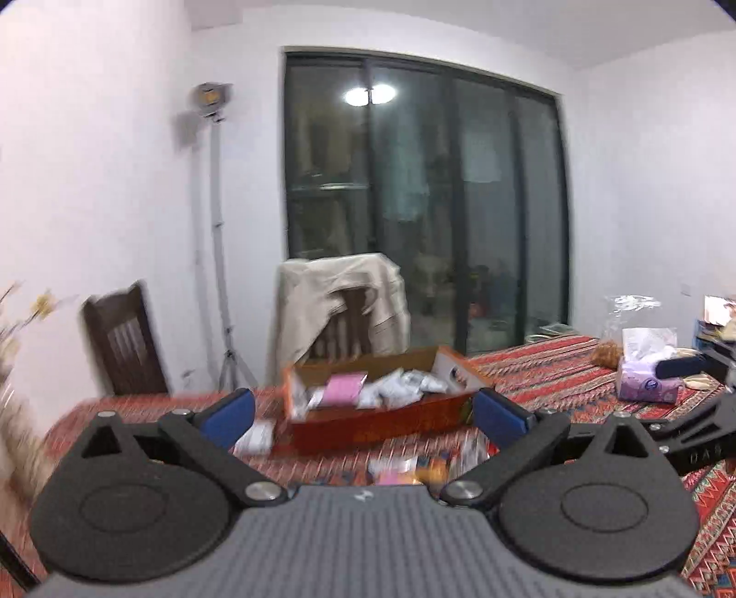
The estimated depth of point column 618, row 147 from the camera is 2.10 meters.
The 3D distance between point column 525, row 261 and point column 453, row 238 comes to 0.66 meters.
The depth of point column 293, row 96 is 1.85 meters.
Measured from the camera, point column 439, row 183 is 2.19 meters away.
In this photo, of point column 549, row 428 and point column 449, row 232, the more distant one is point column 449, row 232.
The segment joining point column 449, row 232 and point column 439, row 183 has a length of 0.34 meters.
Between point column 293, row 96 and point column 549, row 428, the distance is 2.29 meters.
